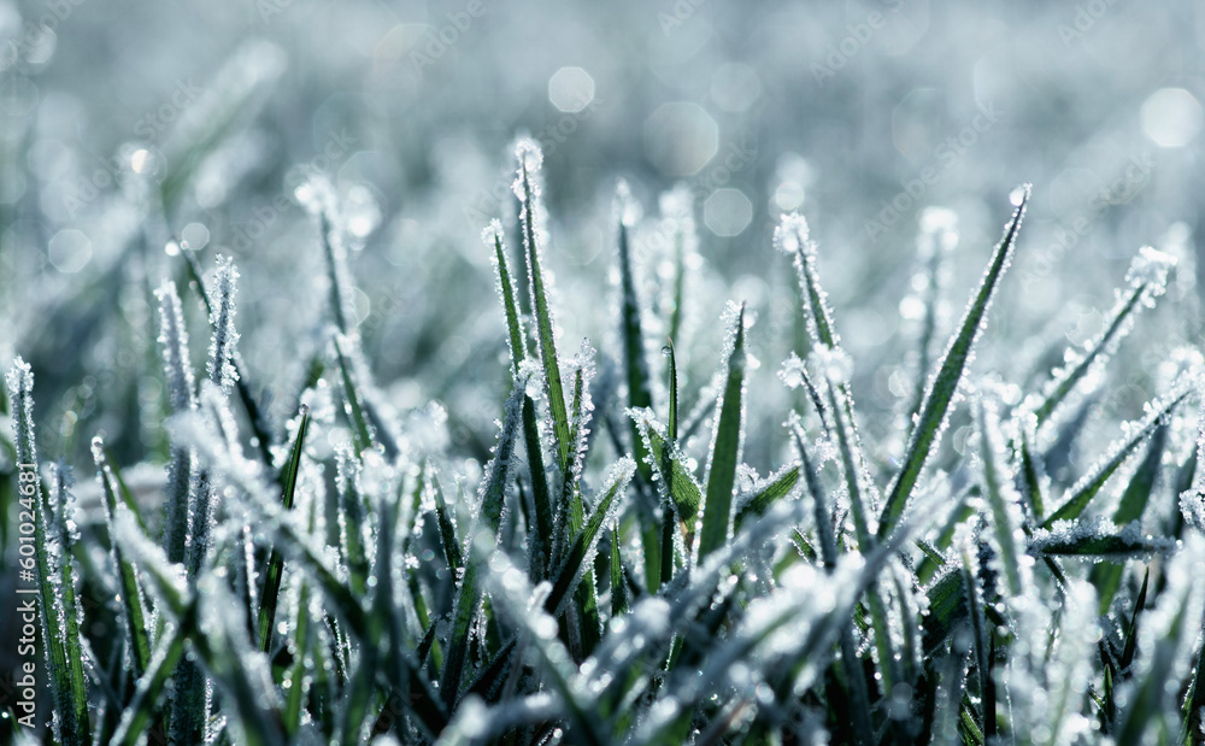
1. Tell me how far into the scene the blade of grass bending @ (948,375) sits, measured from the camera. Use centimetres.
About 16.7 cm.
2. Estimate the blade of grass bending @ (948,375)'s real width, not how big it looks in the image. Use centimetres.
About 0.3 cm.
